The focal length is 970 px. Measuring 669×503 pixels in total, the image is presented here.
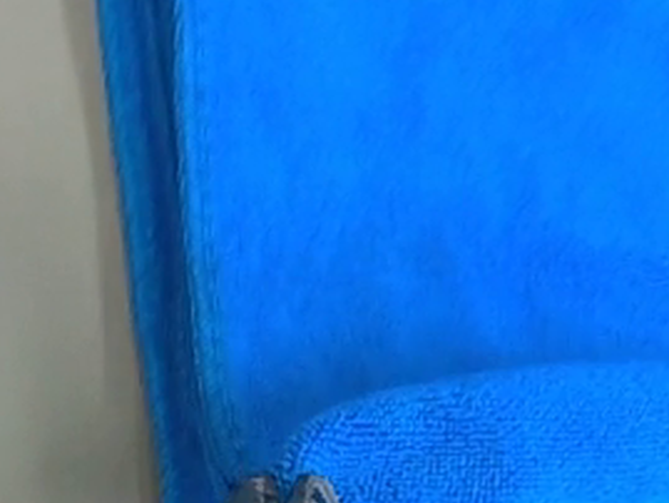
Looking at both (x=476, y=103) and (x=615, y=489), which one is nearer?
(x=615, y=489)

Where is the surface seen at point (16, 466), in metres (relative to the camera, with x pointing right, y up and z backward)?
(-0.057, -0.039, -0.169)

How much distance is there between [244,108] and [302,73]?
15 millimetres

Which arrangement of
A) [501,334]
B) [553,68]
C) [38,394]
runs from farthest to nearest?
[553,68], [501,334], [38,394]

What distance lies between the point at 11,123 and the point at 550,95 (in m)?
0.115

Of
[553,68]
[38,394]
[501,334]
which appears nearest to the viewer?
[38,394]

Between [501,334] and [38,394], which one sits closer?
[38,394]

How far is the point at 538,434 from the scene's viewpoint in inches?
6.70

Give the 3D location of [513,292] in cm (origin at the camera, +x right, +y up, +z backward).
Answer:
(3.7, -0.9, -20.5)

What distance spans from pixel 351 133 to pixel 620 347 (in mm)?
73

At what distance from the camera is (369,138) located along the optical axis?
0.200 meters

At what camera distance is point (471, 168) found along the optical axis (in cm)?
20.8

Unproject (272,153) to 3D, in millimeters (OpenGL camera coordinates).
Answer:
(-12, 18, -190)

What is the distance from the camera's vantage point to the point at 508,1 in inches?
8.69

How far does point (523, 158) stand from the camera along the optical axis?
21.4 cm

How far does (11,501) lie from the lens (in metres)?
0.167

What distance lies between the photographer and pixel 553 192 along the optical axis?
0.707ft

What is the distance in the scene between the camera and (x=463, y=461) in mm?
163

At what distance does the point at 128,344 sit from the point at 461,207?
2.91 inches

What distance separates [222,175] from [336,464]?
6.1 cm

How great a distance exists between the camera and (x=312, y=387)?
0.596 ft
